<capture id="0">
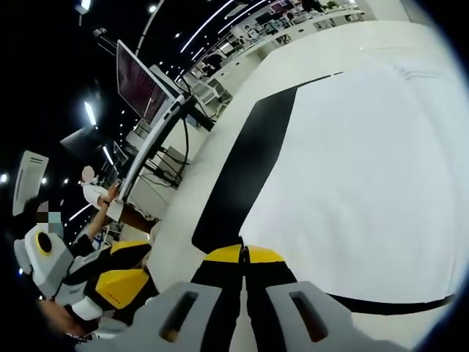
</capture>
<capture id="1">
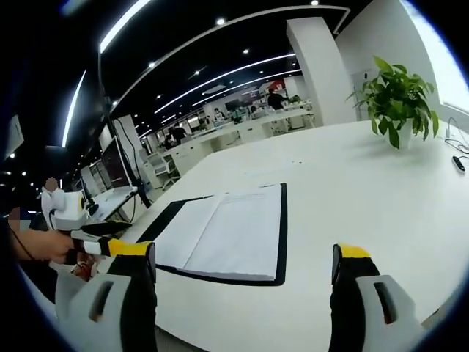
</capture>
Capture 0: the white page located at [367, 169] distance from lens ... 9.5 centimeters
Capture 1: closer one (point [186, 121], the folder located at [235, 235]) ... the folder located at [235, 235]
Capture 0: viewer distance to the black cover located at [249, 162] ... 21.7 centimeters
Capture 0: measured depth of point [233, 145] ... 28.0 centimeters
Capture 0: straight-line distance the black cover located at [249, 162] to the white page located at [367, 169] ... 15.2 centimeters
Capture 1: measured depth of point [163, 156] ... 306.9 centimeters
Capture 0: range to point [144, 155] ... 26.9 centimeters
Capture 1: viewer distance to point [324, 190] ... 36.5 centimeters
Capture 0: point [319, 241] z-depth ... 9.7 centimeters
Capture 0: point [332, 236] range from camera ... 9.2 centimeters
